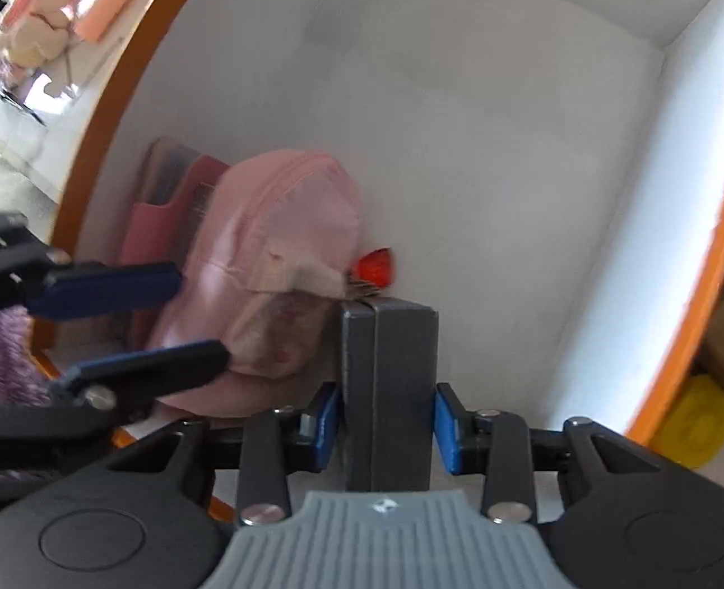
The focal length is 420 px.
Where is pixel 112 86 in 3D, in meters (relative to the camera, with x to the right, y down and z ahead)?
(-0.087, -0.070, 0.112)

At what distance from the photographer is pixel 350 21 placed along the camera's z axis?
0.714 feet

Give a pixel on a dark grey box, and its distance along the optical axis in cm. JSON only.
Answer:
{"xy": [392, 376], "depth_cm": 12.8}

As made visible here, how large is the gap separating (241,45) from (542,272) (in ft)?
0.603

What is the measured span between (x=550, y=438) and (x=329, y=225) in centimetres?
11.1

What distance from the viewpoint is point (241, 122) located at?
0.188 metres

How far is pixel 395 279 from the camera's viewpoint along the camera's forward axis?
0.221m

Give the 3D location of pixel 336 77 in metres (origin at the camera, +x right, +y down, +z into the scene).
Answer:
(-0.016, -0.126, 0.222)

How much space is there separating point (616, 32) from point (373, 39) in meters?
0.150

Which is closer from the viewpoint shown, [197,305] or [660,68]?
[197,305]

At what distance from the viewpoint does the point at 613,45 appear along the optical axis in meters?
0.184

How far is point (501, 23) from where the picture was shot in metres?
0.199

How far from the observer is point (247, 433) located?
0.087m

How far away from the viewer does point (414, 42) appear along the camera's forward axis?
8.34 inches

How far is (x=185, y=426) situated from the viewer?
0.085 m

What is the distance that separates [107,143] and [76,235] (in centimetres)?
3.5

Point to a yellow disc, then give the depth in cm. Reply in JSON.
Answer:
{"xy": [697, 420], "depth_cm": 17.0}

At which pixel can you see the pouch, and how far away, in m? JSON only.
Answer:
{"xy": [277, 252], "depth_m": 0.143}

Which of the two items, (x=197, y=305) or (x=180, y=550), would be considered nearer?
(x=180, y=550)

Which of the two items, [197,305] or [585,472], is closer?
[585,472]
